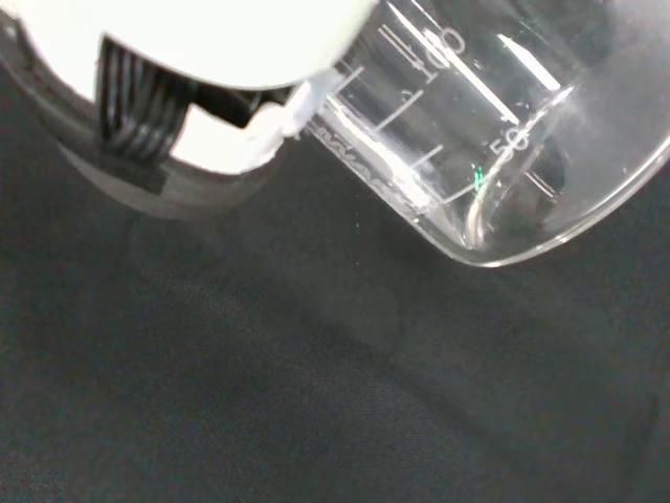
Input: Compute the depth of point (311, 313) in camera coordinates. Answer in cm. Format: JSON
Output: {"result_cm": 25.1}
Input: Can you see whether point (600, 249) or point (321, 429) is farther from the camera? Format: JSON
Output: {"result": "point (600, 249)"}
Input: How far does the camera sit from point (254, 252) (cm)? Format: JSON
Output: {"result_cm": 24.9}
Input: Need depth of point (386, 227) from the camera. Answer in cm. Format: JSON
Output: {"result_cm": 26.9}
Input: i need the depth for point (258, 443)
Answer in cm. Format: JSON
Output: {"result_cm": 23.4}
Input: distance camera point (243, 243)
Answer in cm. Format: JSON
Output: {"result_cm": 24.9}
